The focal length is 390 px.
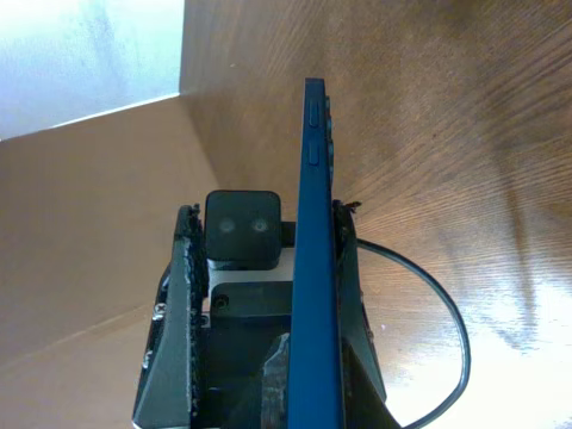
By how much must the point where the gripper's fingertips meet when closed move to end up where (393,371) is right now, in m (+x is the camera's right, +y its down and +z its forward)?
(0.117, 0.148, 0.344)

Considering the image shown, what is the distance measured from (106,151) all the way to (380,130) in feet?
2.297

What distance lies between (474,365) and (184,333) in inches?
10.65

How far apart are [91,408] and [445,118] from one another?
0.788m

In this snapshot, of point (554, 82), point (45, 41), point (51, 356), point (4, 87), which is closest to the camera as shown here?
point (554, 82)

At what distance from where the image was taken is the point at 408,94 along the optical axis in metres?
0.263

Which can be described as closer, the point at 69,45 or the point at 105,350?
the point at 69,45

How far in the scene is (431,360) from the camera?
358mm

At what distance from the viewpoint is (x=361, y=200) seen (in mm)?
368

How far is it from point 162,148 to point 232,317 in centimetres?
75.6

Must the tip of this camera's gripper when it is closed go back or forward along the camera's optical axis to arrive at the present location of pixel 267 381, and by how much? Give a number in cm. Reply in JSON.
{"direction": "back", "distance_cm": 2.6}

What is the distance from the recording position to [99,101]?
81.2 centimetres

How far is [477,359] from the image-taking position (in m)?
0.298

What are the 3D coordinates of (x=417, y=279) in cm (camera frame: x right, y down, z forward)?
(11.6, 5.7, 33.0)

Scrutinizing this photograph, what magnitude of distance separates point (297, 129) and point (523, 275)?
282 millimetres

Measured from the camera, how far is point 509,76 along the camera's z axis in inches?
7.53

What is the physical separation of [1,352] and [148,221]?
1.077ft

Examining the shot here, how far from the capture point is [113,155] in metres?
0.841

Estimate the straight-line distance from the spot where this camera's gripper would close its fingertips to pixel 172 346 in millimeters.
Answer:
55

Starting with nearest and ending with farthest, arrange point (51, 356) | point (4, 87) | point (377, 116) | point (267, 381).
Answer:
point (267, 381), point (377, 116), point (4, 87), point (51, 356)

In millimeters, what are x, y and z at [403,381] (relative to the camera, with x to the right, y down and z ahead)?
(134, 190, 427)

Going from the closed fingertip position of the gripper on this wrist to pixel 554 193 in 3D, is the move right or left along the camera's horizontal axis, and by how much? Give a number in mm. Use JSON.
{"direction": "right", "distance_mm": 134}

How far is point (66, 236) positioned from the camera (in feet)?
2.550

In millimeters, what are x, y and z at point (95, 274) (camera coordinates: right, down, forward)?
(-363, 116, 777)

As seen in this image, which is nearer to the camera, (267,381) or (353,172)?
(267,381)

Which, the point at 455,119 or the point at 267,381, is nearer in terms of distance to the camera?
the point at 267,381

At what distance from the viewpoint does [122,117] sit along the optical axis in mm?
864
